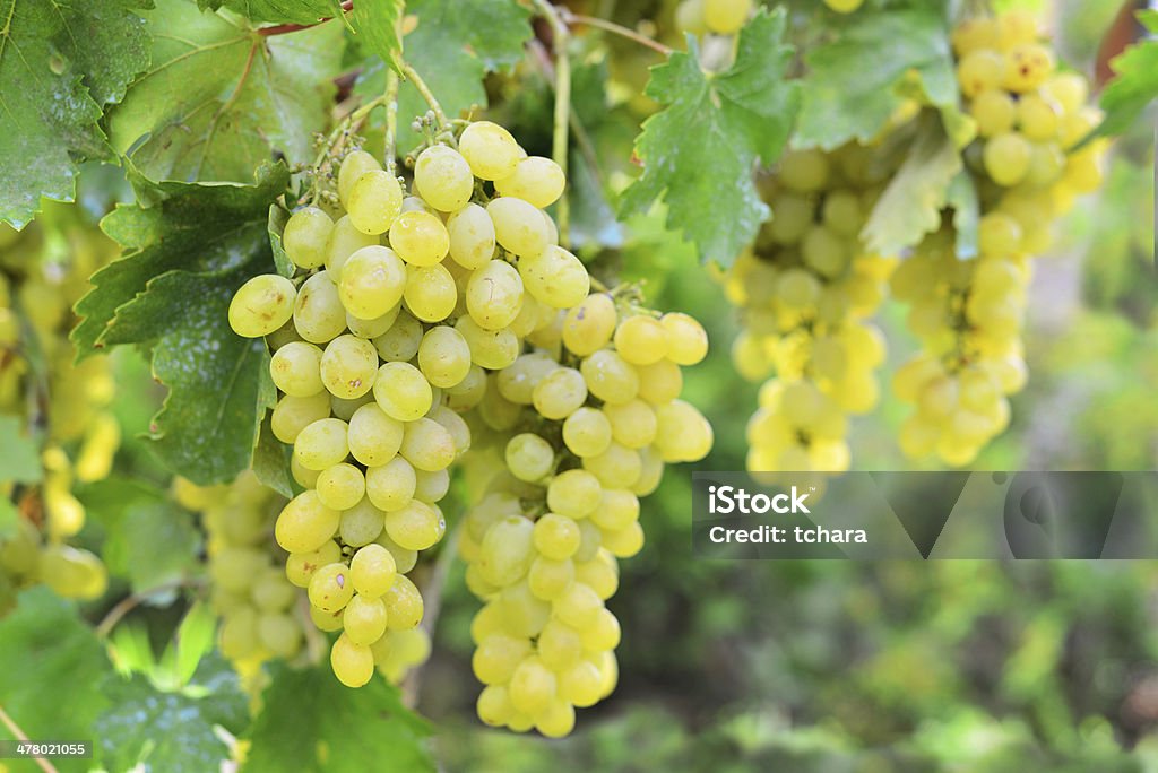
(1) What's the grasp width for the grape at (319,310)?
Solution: approximately 0.022 metres
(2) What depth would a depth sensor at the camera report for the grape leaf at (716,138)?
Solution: approximately 0.592 metres
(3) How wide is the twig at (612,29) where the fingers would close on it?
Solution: approximately 0.004 metres
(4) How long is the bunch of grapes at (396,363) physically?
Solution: approximately 0.174 metres
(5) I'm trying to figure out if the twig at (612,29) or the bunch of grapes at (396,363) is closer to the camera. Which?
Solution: the bunch of grapes
